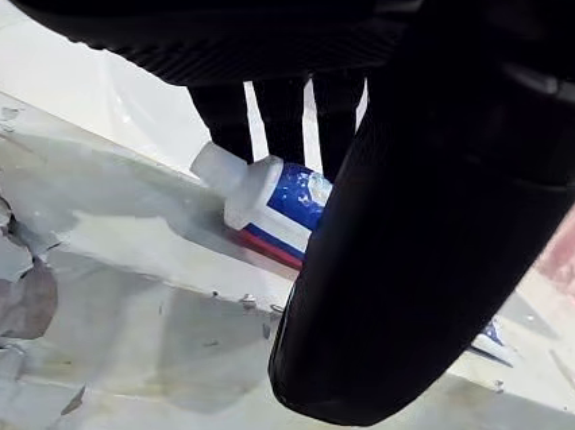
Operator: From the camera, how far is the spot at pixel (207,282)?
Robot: 0.13 m
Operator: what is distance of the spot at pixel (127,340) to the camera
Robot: 0.13 m
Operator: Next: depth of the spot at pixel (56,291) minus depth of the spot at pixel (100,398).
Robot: -0.02 m
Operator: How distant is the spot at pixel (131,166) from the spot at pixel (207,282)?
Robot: 0.05 m
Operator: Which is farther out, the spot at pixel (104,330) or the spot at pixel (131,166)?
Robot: The spot at pixel (131,166)
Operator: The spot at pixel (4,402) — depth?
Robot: 0.14 m
